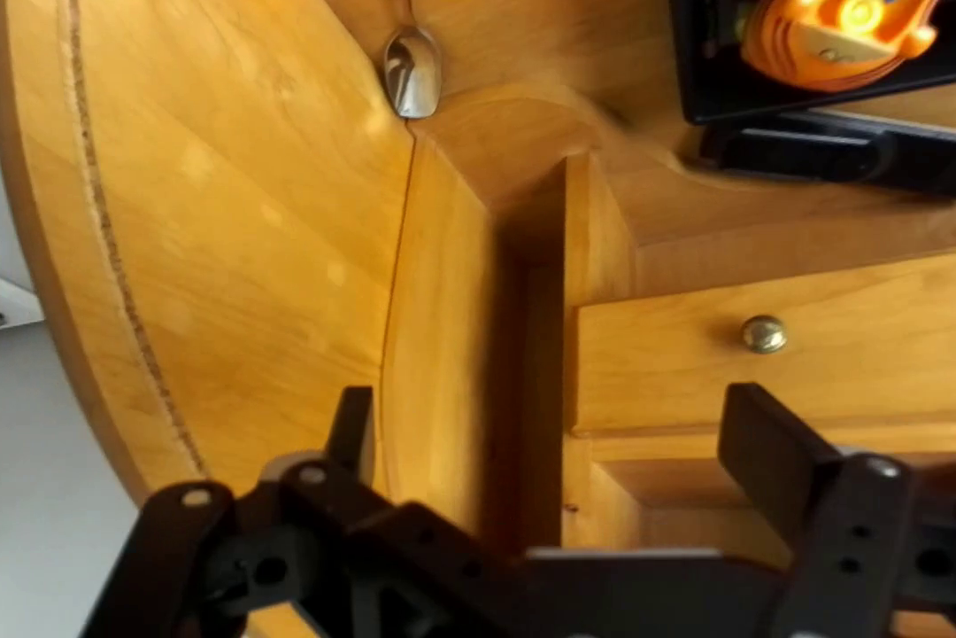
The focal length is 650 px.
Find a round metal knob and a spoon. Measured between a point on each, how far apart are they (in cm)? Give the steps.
Round metal knob: pixel (765, 333), depth ≈ 32.3 cm
Spoon: pixel (412, 75), depth ≈ 43.1 cm
Offset in the image plane ≈ 24.6 cm
Depth offset = 43.1 − 32.3 = 10.8 cm
Distance = √(offset in the image plane² + depth offset²) = √(24.6² + 10.8²) = 26.9 cm
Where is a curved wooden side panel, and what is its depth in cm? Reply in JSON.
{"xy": [242, 221], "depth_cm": 32.1}
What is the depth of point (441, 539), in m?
0.090
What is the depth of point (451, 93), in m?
0.451
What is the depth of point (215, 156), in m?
0.314
